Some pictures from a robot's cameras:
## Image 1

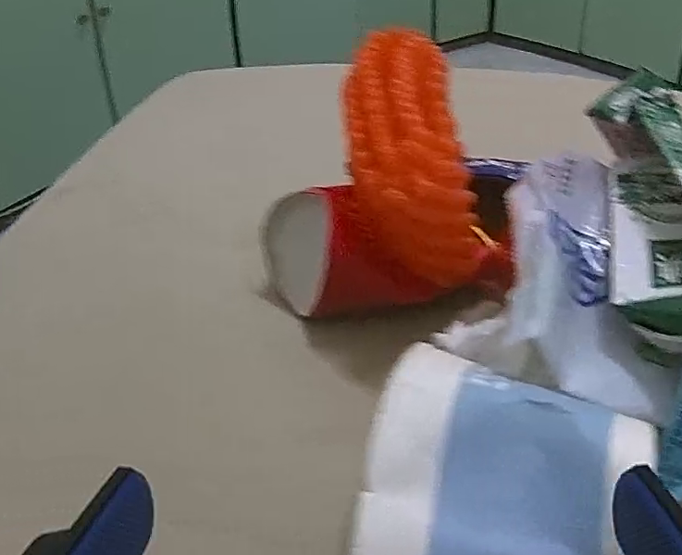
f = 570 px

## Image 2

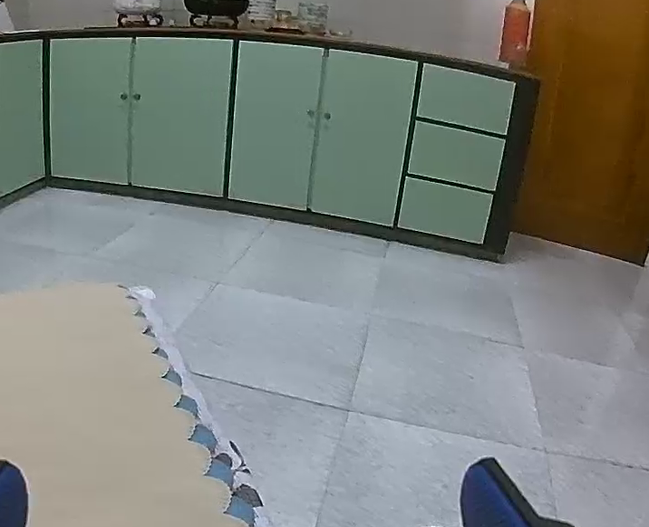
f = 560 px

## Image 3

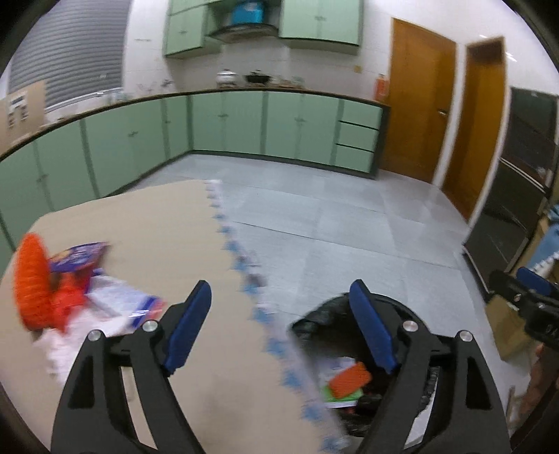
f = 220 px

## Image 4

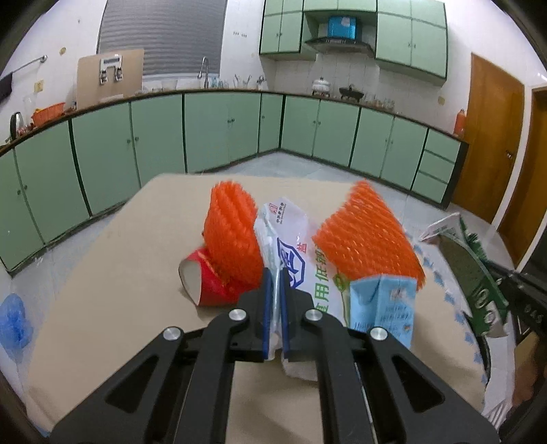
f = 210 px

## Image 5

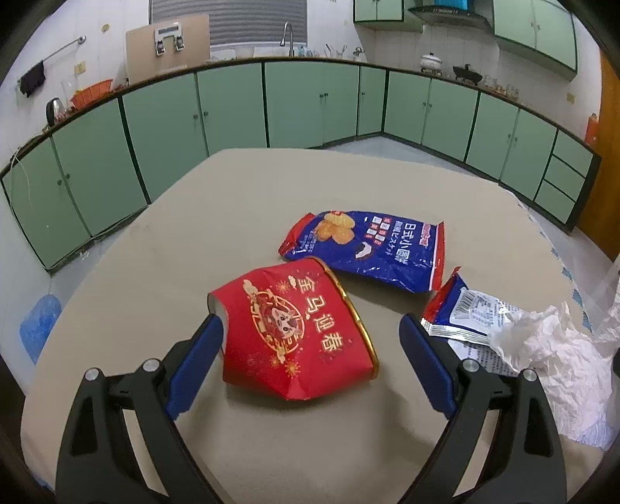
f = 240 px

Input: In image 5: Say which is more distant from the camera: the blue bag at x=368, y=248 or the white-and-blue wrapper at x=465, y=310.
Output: The blue bag is the farther one.
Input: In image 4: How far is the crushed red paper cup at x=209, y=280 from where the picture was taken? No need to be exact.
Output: It's about 8 inches away.
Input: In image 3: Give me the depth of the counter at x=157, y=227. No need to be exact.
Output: The depth is 12 inches.
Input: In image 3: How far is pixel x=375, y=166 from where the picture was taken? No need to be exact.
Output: Somewhere near 77 inches.
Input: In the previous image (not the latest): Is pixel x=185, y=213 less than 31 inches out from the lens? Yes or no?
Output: Yes
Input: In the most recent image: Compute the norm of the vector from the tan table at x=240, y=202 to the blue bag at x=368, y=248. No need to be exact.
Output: Roughly 7 inches.
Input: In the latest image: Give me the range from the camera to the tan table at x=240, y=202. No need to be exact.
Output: Roughly 11 inches from the viewpoint.
